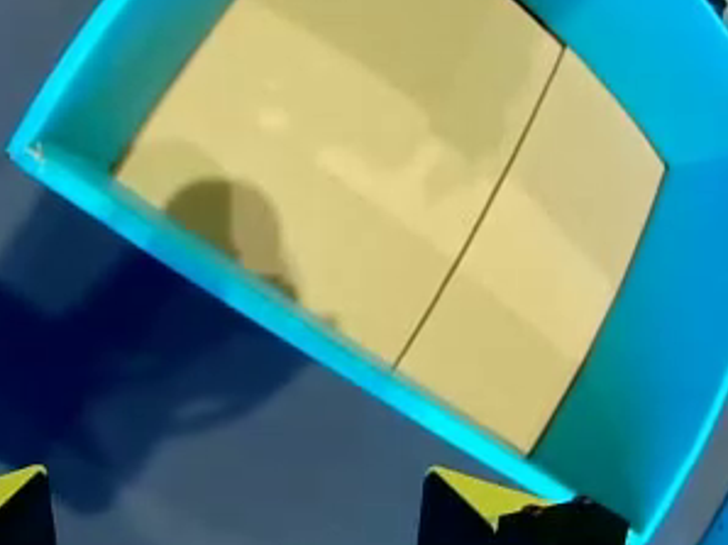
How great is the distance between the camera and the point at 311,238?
0.308 m

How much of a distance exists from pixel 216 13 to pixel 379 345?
0.745 feet

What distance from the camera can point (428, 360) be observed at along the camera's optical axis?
1.112 ft

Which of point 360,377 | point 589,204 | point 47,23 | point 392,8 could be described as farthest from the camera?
point 589,204

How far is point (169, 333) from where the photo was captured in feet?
0.945

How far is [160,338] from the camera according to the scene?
287 mm

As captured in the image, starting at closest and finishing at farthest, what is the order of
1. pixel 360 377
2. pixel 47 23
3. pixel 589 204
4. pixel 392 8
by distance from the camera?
pixel 360 377, pixel 47 23, pixel 392 8, pixel 589 204

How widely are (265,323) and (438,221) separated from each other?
19.2 cm

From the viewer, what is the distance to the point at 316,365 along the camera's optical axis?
1.043ft

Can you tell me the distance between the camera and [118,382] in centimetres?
28.0

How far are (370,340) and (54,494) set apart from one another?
0.232m

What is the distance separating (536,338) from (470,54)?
204 mm

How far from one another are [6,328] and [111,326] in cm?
6.9

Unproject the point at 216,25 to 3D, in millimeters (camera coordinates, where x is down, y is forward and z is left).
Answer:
(-151, 280, 83)

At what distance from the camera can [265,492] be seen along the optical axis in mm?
315

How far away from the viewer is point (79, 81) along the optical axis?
0.486 ft

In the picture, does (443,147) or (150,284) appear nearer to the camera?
(150,284)

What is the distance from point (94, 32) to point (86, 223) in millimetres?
156

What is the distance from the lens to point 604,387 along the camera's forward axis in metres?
0.351

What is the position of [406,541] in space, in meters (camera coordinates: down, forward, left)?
(0.199, 0.353, -0.041)

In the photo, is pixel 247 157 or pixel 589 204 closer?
pixel 247 157

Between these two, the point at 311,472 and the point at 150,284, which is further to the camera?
the point at 311,472

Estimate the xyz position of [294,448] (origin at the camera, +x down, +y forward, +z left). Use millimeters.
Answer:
(113, 319, 42)
